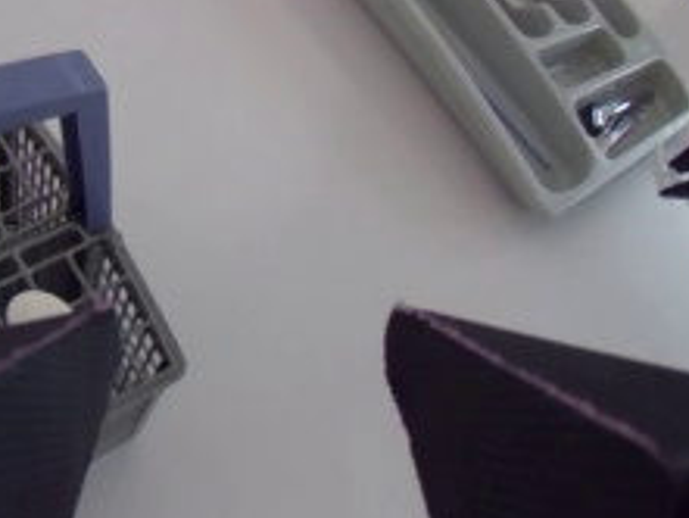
Q1. When you look at this picture and think about how far things are from the camera, which would you say is nearer, the surface at x=67, y=404 or the surface at x=494, y=98?
A1. That's the surface at x=67, y=404.

Q2. how far apart the surface at x=466, y=513 and the surface at x=67, y=404
A rough figure will do.
A2. 0.05 m

Q3. Along the optical axis, what's the offset from the surface at x=54, y=285 to the surface at x=681, y=319? A rough figure will do.
A3. Approximately 0.28 m.

Q4. Tell me how far into the scene the surface at x=375, y=513 sits, measured from the camera. A rough figure will do.
A4. I'd say 0.37 m.

Q5. Estimate how far from the lens the surface at x=88, y=432 is. A rough figure will do.
A5. Roughly 0.10 m from the viewpoint.

Q6. Say the depth of the surface at x=466, y=513. A rough figure will do.
A6. Somewhere near 0.08 m.

Q7. I'd like to know the distance between the surface at x=88, y=432 and the surface at x=681, y=319. A rough figure will do.
A7. The distance is about 0.53 m.

Q8. Straight-line distance, the surface at x=54, y=285 to the surface at x=375, y=513? A rough figure will do.
A8. approx 0.22 m

